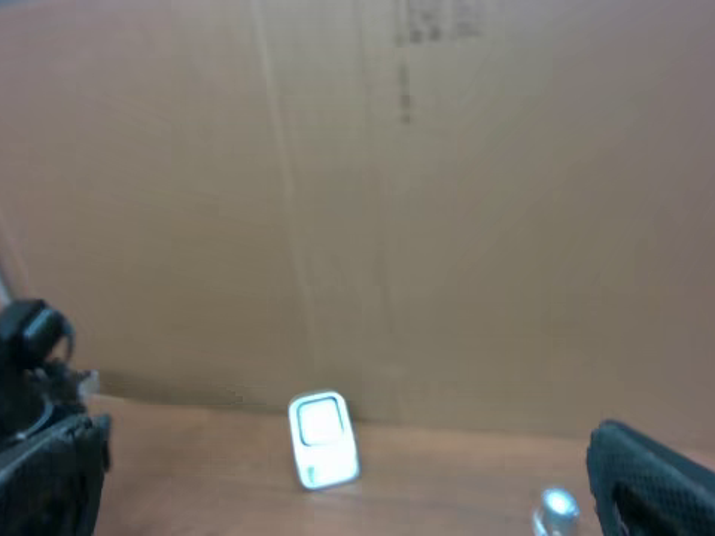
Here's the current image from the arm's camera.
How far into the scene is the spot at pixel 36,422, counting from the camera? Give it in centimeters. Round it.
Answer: The spot at pixel 36,422 sits about 54 centimeters away.
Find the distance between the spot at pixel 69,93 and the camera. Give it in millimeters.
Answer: It's roughly 795 millimeters from the lens.
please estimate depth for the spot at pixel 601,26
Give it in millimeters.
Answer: It's roughly 548 millimeters from the lens.
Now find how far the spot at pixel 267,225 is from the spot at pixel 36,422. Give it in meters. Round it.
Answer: Roughly 0.40 meters.
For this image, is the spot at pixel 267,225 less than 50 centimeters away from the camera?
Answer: no
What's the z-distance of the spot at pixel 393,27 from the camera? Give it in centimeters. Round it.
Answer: Estimated at 61 centimeters.
